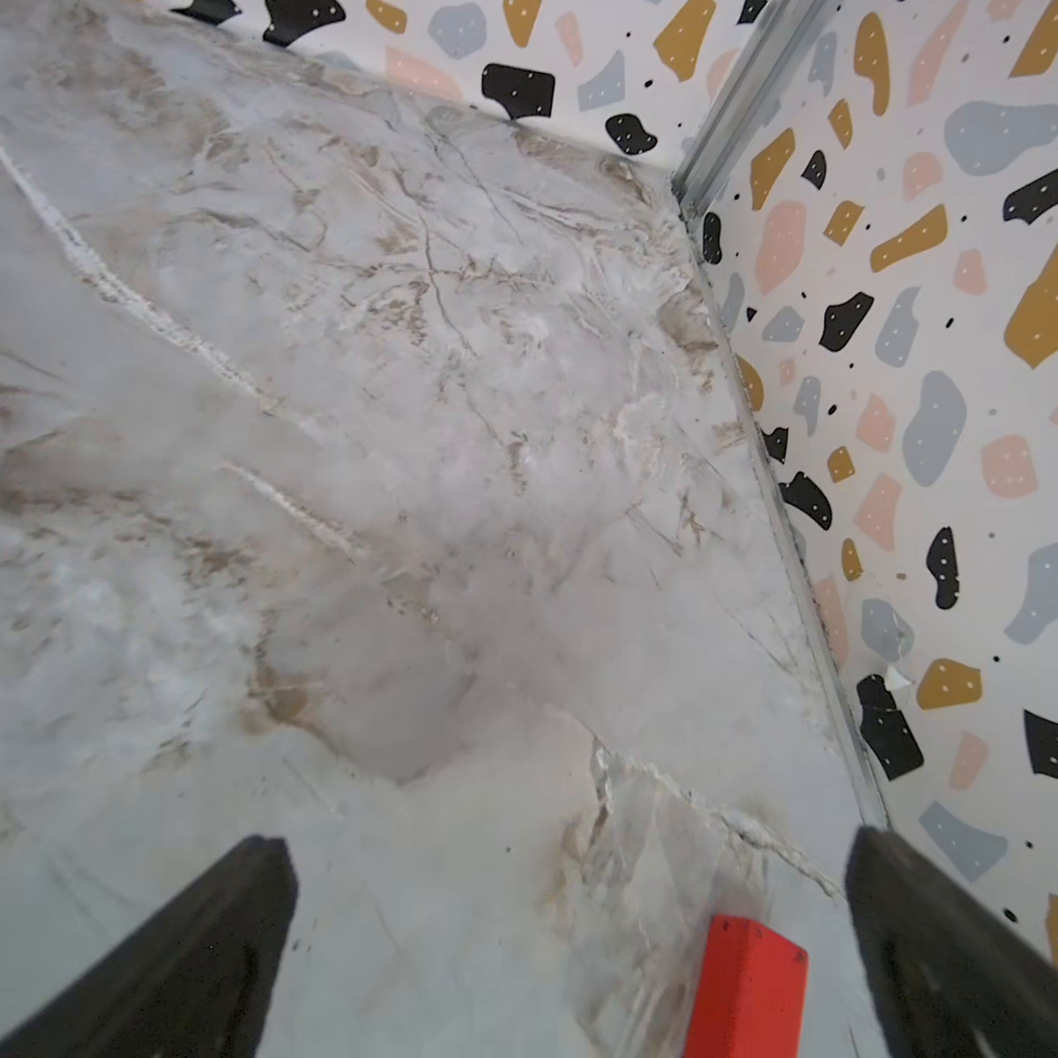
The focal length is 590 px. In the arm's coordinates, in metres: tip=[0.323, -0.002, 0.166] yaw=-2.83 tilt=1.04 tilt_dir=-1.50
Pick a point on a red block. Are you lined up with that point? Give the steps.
Red block: at (742, 989)
Where the gripper would land if lowered vertically: (427, 882)
Error right in the picture ≈ 0.115 m
Error up in the picture ≈ -0.031 m
Picture right, in the arm's axes = (cos(yaw), sin(yaw)) = (cos(-2.83), sin(-2.83)) = (-0.952, -0.307)
Picture up, in the arm's axes = (-sin(yaw), cos(yaw)) = (0.307, -0.952)
Move = error right × picture right + error up × picture up = 0.115 × (-0.952, -0.307) + (-0.031) × (0.307, -0.952) = (-0.119, -0.006) m
Target = tip + move = (0.323, -0.002) + (-0.119, -0.006) = (0.204, -0.008) m
Distance to move = √((-0.119)² + (-0.006)²) = 0.119 m
Lined up (within 0.02 m)? 0.119 ≥ 0.02, so no
